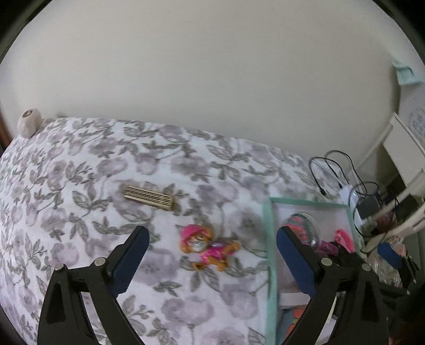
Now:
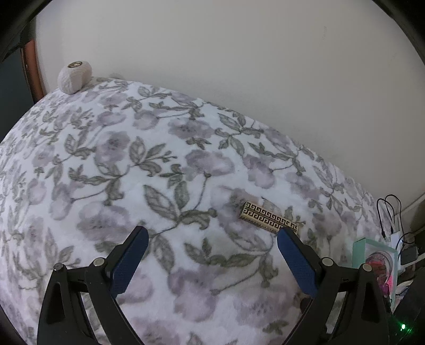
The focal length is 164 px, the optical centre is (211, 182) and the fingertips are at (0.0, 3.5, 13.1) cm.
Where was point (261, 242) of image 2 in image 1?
[143, 214]
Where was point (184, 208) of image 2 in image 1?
[93, 200]
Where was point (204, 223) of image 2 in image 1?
[104, 207]
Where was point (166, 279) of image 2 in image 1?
[84, 247]
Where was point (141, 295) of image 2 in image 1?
[73, 260]
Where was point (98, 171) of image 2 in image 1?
[49, 189]
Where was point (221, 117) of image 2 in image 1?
[125, 129]
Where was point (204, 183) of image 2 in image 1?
[104, 181]
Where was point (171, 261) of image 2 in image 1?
[86, 234]
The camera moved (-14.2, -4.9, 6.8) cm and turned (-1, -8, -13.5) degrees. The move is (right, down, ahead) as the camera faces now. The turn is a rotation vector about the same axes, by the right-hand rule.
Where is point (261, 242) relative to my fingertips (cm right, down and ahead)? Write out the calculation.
Same point in image 1: (143, 214)
Lens distortion: too large to triangulate
Estimated depth ≈ 18.2 cm
Right of the camera ≈ 6.0 cm
Down from the camera ≈ 7.3 cm
Offset = (right, down, depth) - fingertips = (6.0, 7.3, 18.2) - (0.0, 3.5, 13.1) = (6.0, 3.8, 5.1) cm
If I closed now, would that point be between the fingertips? no
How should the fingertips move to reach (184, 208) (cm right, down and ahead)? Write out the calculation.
Same point in image 1: (93, 200)
Lens distortion: too large to triangulate
Estimated depth ≈ 18.8 cm
Right of the camera ≈ -3.2 cm
Down from the camera ≈ 3.1 cm
Offset = (right, down, depth) - fingertips = (-3.2, 3.1, 18.8) - (0.0, 3.5, 13.1) = (-3.2, -0.4, 5.7) cm
If I closed now, would that point be between the fingertips? no
